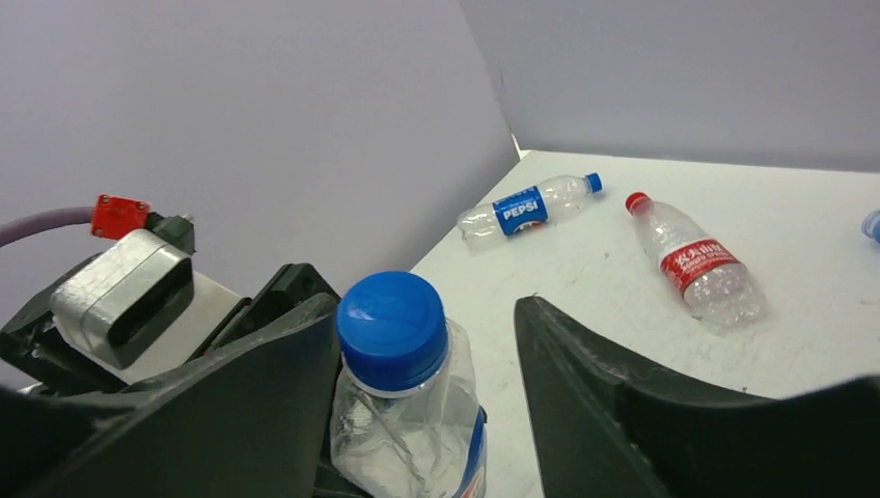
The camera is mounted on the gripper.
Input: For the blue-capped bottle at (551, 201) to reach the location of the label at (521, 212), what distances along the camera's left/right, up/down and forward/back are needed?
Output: 0.048 metres left, 0.017 metres down, 0.002 metres back.
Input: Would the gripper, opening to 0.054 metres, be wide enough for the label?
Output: No.
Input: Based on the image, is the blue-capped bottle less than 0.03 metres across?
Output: No.
